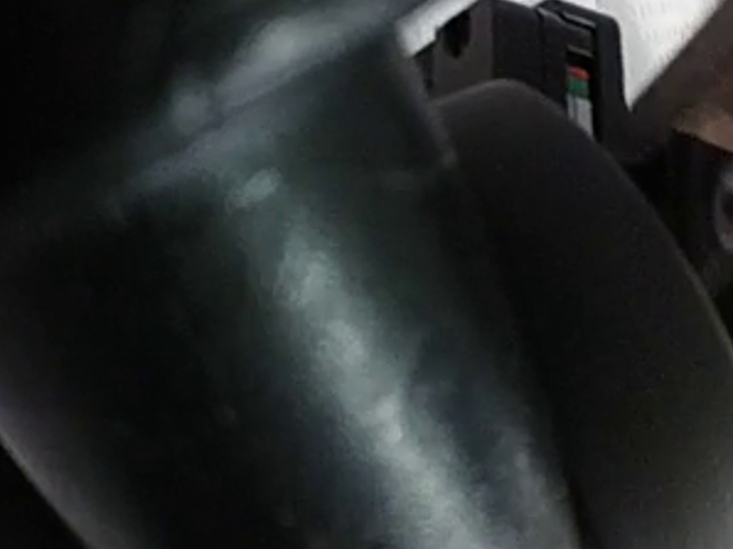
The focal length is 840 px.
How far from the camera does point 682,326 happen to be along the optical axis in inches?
2.55

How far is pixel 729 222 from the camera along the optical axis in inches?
2.94

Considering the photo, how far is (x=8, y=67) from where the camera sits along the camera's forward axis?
0.121ft

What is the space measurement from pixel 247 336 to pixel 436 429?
0.014 m

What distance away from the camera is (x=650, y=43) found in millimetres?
451

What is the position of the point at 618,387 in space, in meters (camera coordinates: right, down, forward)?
(0.020, 0.009, 0.064)

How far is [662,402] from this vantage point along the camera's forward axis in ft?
0.212

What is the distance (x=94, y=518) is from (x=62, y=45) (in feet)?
0.105

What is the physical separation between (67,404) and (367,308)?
19 mm

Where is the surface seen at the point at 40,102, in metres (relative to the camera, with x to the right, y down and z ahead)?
(-0.016, -0.008, 0.038)

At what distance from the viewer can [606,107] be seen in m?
0.134

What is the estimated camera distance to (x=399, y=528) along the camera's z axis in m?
0.054

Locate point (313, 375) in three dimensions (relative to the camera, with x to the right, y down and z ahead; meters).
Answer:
(-0.003, 0.006, 0.049)

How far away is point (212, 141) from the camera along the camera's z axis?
42 mm

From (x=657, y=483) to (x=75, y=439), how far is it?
0.148ft

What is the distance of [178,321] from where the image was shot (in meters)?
0.046
